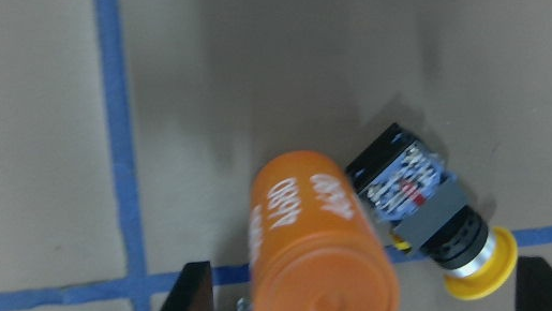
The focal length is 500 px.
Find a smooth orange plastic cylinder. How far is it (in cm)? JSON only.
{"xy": [324, 280], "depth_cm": 15.4}
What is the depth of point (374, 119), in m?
0.23
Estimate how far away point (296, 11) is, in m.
0.21
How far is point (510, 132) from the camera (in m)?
0.24
